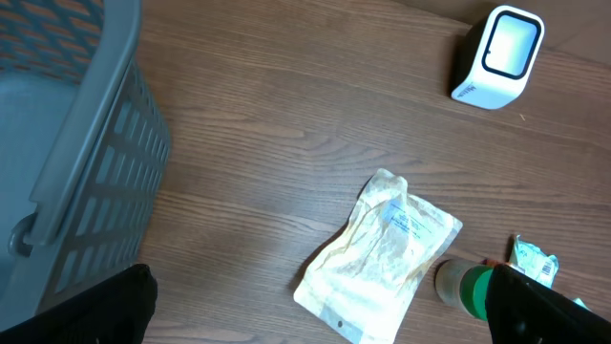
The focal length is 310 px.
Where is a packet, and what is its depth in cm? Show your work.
Pixel: (366, 272)
Edges: (341, 234), (417, 288)
Size in pixels = sqrt((417 - 341)^2 + (288 - 234)^2) = 93 px
Actual size: about 12.3 cm
Distance from the camera = focal length * actual size / size in pixels = 310 * 12.3 / 93 = 41.0 cm
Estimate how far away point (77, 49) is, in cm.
29.6
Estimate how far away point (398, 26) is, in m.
0.504
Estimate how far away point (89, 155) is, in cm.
15.9
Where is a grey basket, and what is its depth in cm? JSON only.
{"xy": [86, 134], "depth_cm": 15.7}
